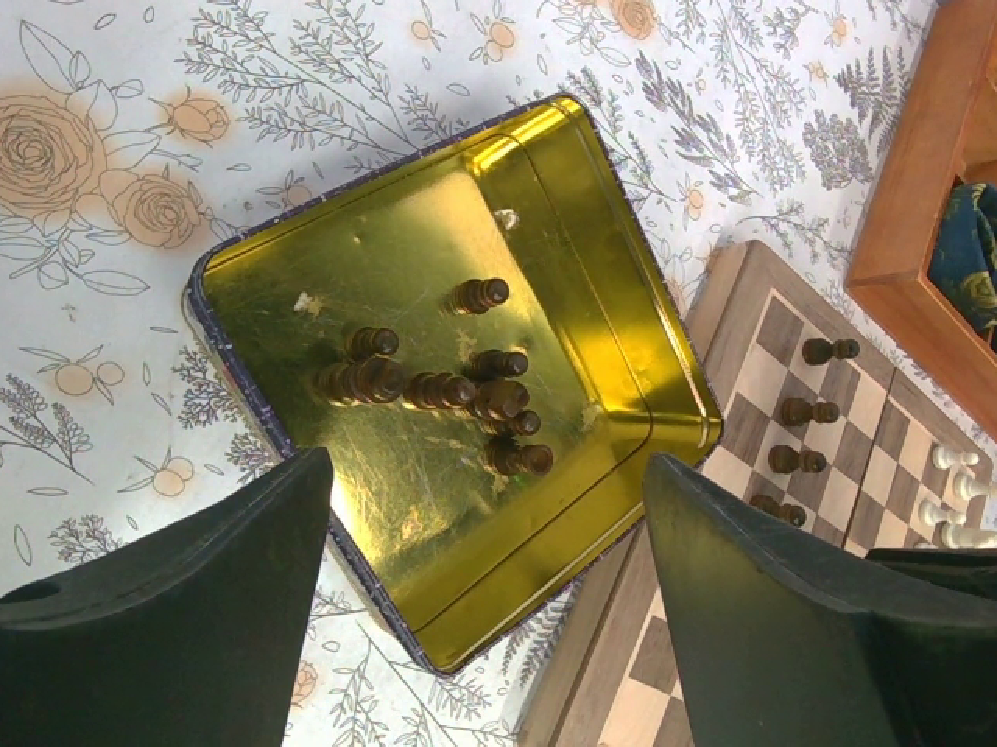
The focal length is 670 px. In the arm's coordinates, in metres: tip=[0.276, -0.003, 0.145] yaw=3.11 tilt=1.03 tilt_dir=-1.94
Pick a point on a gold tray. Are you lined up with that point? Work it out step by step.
Gold tray: pixel (466, 543)
Spot straight below the gripper: (329, 447)
Gap right in the picture ≈ 0.060 m
Gap up in the picture ≈ -0.042 m
Picture right, in the arm's axes = (cos(yaw), sin(yaw)) = (cos(3.11), sin(3.11)) = (-1.000, 0.032)
Picture up, in the arm's axes = (-sin(yaw), cos(yaw)) = (-0.032, -1.000)
Move = gap right × picture right + gap up × picture up = 0.060 × (-1.000, 0.032) + (-0.042) × (-0.032, -1.000) = (-0.059, 0.044) m
Goal = tip + move = (0.276, -0.003) + (-0.059, 0.044) = (0.217, 0.041) m
Length of the move = √((-0.059)² + 0.044²) = 0.074 m
Lined up (within 0.02 m)? 0.074 ≥ 0.02, so no
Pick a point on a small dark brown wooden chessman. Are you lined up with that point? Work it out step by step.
Small dark brown wooden chessman: pixel (820, 350)
Spot straight below the gripper: (329, 447)
Gap right in the picture ≈ 0.264 m
Gap up in the picture ≈ 0.052 m
Picture right, in the arm's axes = (cos(yaw), sin(yaw)) = (cos(3.11), sin(3.11)) = (-1.000, 0.032)
Picture up, in the arm's axes = (-sin(yaw), cos(yaw)) = (-0.032, -1.000)
Move = gap right × picture right + gap up × picture up = 0.264 × (-1.000, 0.032) + 0.052 × (-0.032, -1.000) = (-0.266, -0.044) m
Goal = tip + move = (0.276, -0.003) + (-0.266, -0.044) = (0.010, -0.047) m
Length of the move = √((-0.266)² + (-0.044)²) = 0.270 m
Lined up (within 0.02 m)? 0.270 ≥ 0.02, so no
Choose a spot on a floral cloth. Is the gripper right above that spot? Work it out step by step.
Floral cloth: pixel (980, 241)
Spot straight below the gripper: (329, 447)
Gap right in the picture ≈ 0.386 m
Gap up in the picture ≈ 0.125 m
Picture right, in the arm's axes = (cos(yaw), sin(yaw)) = (cos(3.11), sin(3.11)) = (-1.000, 0.032)
Picture up, in the arm's axes = (-sin(yaw), cos(yaw)) = (-0.032, -1.000)
Move = gap right × picture right + gap up × picture up = 0.386 × (-1.000, 0.032) + 0.125 × (-0.032, -1.000) = (-0.390, -0.113) m
Goal = tip + move = (0.276, -0.003) + (-0.390, -0.113) = (-0.114, -0.116) m
Length of the move = √((-0.390)² + (-0.113)²) = 0.406 m
Lined up (within 0.02 m)? 0.406 ≥ 0.02, so no
